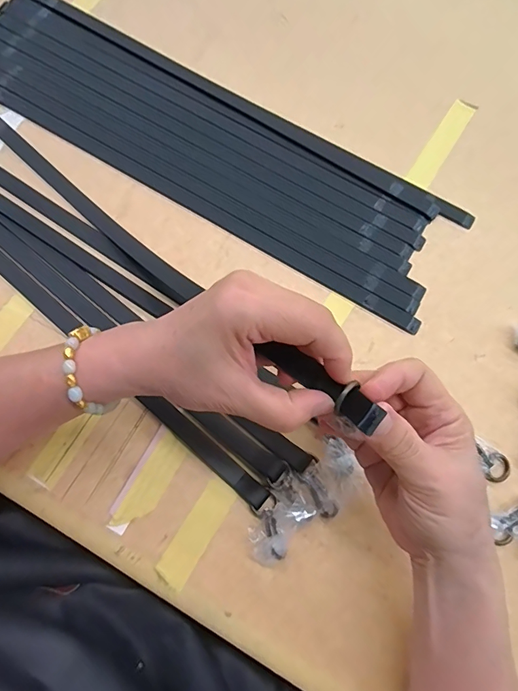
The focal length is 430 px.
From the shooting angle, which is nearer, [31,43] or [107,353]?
[107,353]

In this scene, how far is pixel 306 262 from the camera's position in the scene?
0.402m

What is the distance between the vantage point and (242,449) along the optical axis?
34.0 cm

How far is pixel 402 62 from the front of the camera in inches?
19.02

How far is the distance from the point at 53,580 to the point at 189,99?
499mm

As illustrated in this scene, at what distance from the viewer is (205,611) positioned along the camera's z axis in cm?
30.5

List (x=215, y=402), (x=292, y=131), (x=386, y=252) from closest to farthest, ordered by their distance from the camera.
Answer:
1. (x=215, y=402)
2. (x=386, y=252)
3. (x=292, y=131)

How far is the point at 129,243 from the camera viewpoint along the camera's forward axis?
396mm

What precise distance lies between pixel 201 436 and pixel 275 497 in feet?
0.246

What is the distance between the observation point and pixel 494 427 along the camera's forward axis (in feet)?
1.193

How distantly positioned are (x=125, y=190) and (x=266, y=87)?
19.0 cm

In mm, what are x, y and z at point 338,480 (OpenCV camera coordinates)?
(60, 102, 327)

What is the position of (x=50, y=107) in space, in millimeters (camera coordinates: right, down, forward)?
(-212, -242, 427)

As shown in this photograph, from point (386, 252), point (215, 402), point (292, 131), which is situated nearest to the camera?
point (215, 402)

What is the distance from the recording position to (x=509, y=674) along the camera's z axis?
249mm

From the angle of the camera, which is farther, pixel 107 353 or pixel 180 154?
pixel 180 154

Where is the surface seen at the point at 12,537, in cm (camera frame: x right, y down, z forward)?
(-25.6, 19.9, 44.0)

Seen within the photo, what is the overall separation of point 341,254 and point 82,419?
268 millimetres

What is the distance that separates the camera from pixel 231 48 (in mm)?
463

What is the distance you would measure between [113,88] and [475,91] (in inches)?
15.41

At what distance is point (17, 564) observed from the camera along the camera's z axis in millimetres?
417

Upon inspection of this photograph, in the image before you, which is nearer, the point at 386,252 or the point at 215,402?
the point at 215,402

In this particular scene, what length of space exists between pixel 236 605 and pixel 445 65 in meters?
0.580
